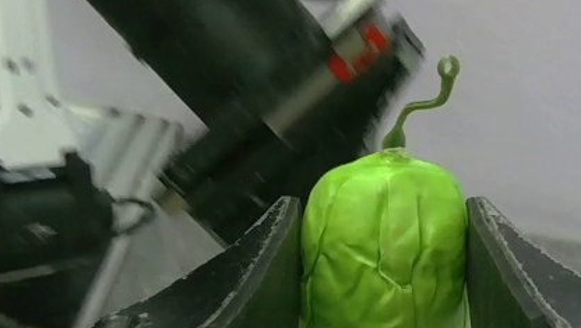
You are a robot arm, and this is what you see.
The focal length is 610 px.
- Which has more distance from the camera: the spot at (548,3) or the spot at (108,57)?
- The spot at (108,57) is further away.
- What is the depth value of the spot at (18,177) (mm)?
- I'd estimate 419 millimeters.
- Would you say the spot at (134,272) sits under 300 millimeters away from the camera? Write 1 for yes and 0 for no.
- 0
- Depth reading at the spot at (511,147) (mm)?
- About 750 millimeters from the camera.
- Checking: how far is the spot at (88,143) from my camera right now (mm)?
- Depth: 708 millimeters.
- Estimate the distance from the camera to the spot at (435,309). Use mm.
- Roughly 126 millimeters from the viewpoint.
